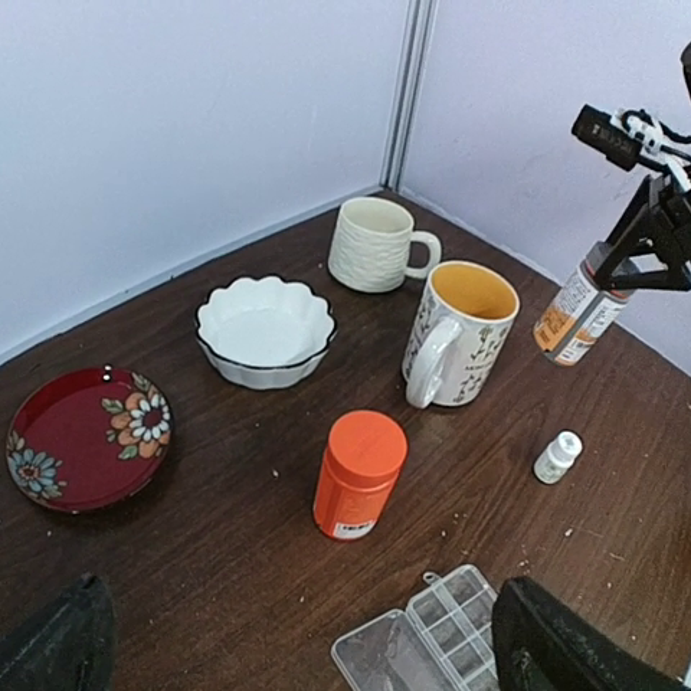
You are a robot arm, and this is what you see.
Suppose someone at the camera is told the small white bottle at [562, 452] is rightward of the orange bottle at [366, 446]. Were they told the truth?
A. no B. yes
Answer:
B. yes
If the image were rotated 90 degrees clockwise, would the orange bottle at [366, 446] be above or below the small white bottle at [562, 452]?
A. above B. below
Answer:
A. above
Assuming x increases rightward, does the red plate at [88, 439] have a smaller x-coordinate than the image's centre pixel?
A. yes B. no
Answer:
A. yes
